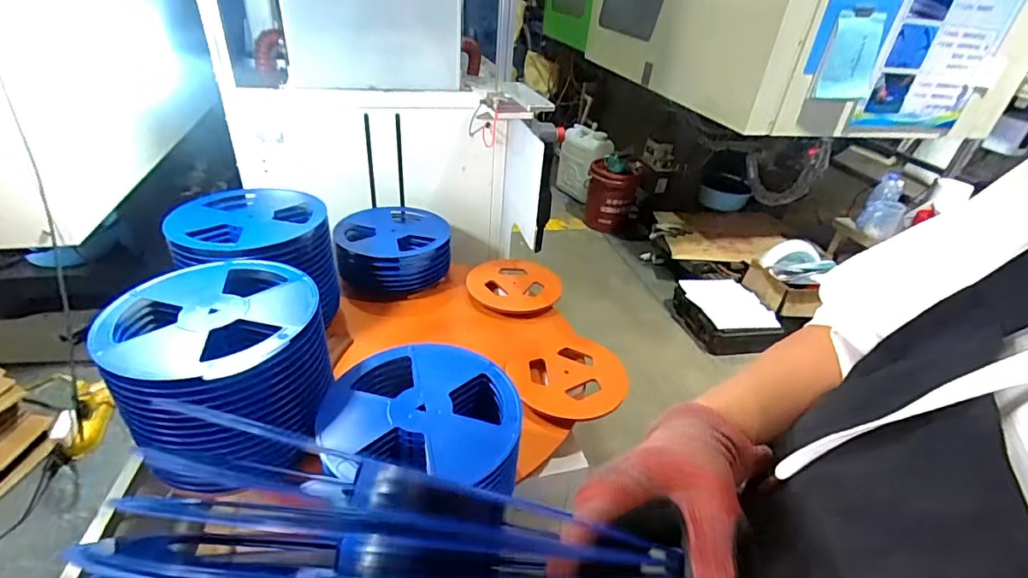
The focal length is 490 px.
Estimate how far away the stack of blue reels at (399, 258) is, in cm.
146.1
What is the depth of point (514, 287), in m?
1.427
